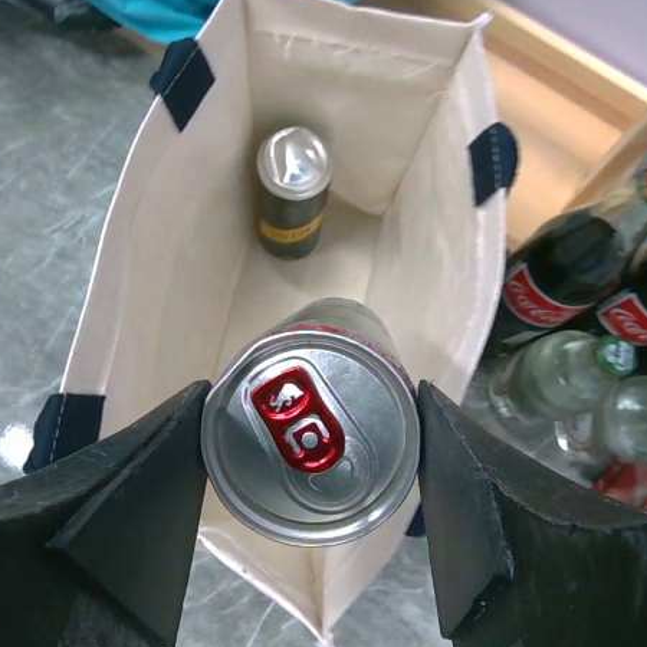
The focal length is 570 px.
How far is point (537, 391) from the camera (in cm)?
42.0
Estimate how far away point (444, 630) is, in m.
0.106
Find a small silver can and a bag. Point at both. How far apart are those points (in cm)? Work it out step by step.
Small silver can: pixel (311, 430), depth ≈ 12.9 cm
Bag: pixel (394, 88), depth ≈ 35.3 cm
Gap across the image ≈ 17.8 cm
Depth gap = 35.3 - 12.9 = 22.4 cm
Total distance = √(gap across the image² + depth gap²) = √(17.8² + 22.4²) = 28.6 cm
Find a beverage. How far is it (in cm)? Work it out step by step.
Pixel: (572, 263)
Edge pixels: (567, 215), (617, 285)
Size in pixels = √((617 - 567)² + (285 - 215)²) = 86 px
Physical size ≈ 5.2 cm
Depth = focal length × physical size / size in pixels = 570 × 5.2 / 86 = 34.5 cm
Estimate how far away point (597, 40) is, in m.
0.557
